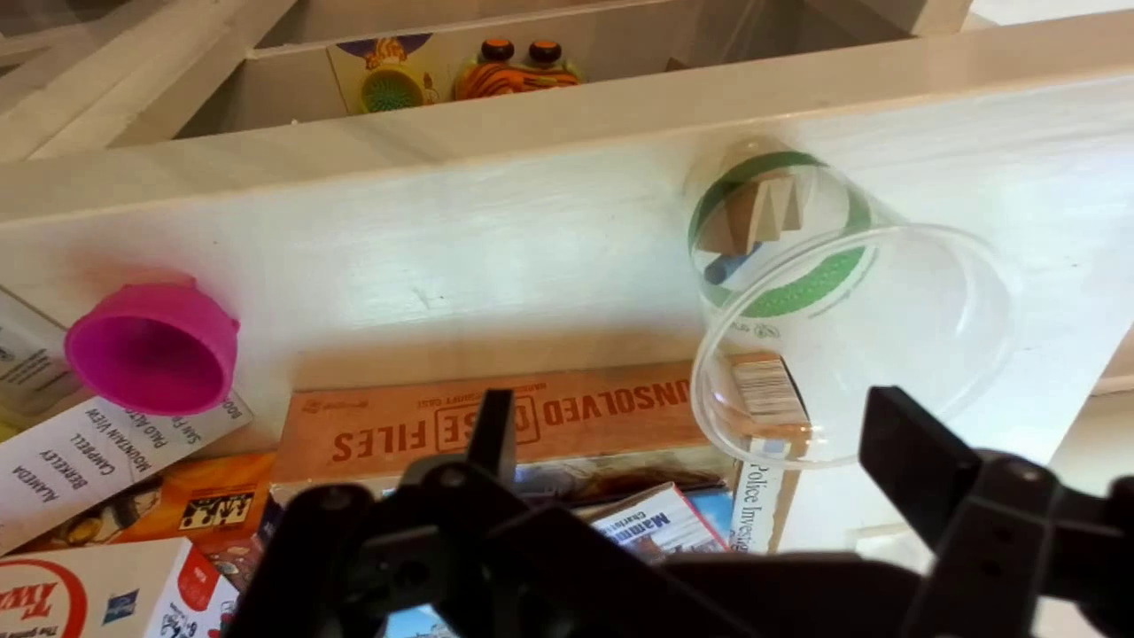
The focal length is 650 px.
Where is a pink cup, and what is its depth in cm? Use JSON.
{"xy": [155, 349], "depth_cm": 28.6}
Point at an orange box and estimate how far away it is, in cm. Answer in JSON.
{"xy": [579, 414], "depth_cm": 30.9}
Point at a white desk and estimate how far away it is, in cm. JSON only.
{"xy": [478, 275], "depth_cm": 28.8}
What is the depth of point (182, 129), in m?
0.498
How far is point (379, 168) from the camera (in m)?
0.253
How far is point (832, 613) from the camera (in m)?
0.085
